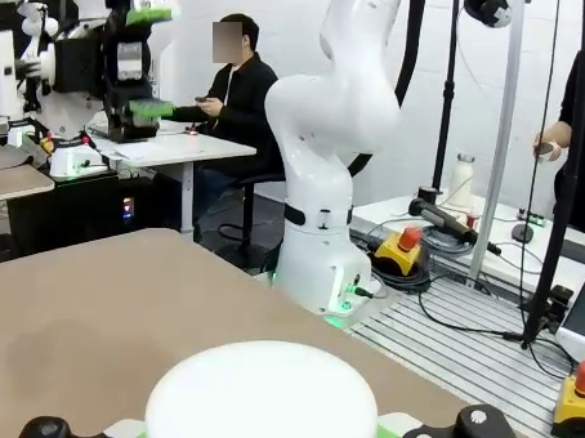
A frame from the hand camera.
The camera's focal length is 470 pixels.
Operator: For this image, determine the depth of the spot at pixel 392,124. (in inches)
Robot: 26 inches
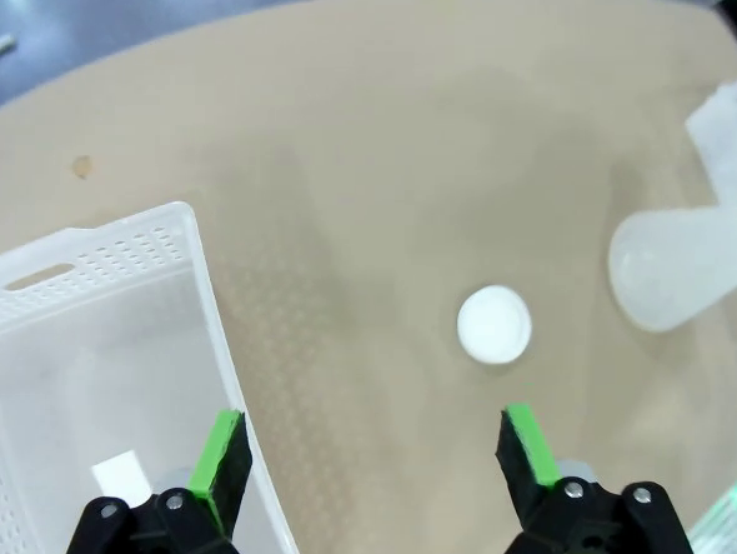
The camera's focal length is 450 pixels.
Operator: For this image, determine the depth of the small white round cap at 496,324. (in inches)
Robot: 12 inches
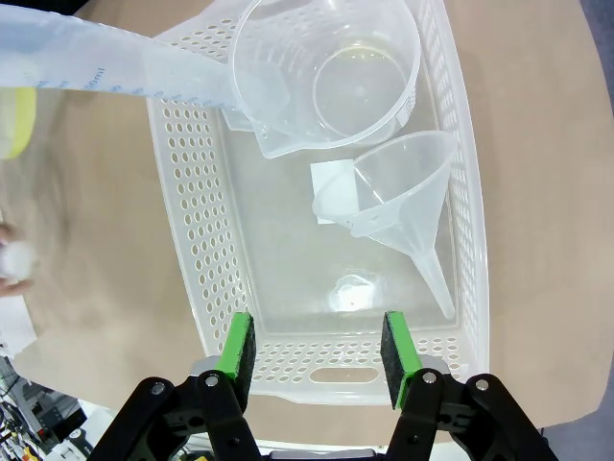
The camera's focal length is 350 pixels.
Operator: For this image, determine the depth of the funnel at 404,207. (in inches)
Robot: 11 inches
